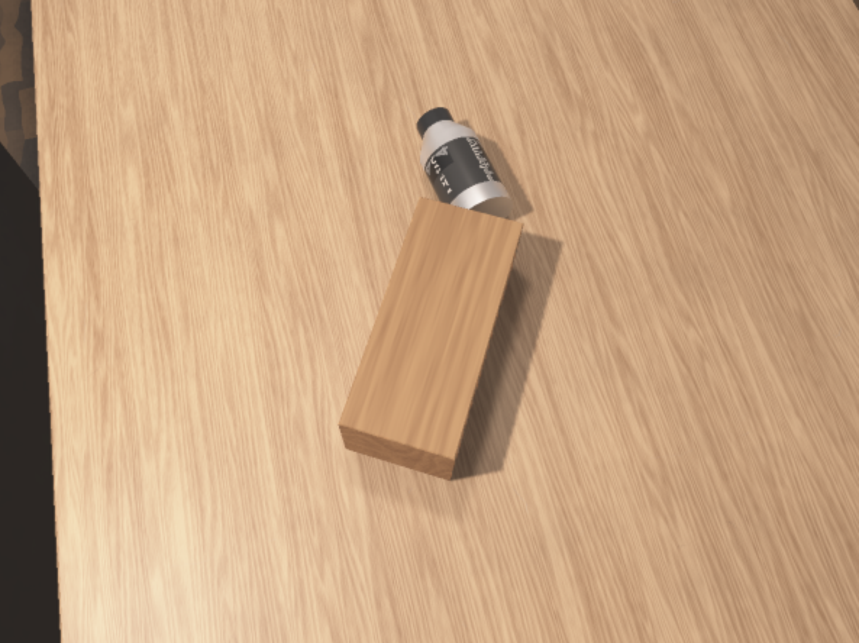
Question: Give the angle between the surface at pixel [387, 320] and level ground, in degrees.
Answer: 0°

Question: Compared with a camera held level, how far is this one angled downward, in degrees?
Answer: 66°

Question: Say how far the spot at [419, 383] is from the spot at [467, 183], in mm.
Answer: 169 millimetres

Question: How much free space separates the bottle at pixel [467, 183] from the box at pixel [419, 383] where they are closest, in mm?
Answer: 4 millimetres

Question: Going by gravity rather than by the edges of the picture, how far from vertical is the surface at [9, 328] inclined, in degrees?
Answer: 0°

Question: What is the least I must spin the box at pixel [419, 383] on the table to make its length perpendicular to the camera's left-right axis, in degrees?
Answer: 14°

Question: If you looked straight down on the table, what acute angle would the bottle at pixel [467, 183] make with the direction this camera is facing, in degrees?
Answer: 26°

